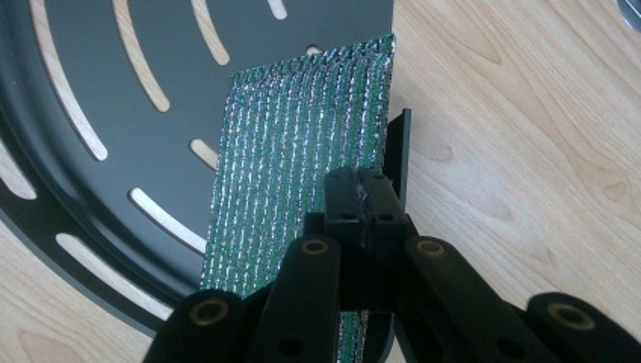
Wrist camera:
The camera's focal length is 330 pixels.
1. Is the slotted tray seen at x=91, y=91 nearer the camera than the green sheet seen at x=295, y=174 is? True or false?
false
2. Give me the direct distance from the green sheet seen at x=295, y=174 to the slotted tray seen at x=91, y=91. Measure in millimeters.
approximately 119 millimeters
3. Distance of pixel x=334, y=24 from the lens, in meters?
approximately 0.182 meters
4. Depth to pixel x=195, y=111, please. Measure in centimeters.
approximately 17.4 centimeters
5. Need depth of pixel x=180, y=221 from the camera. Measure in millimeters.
approximately 172 millimeters
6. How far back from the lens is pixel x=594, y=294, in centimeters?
approximately 19.4 centimeters
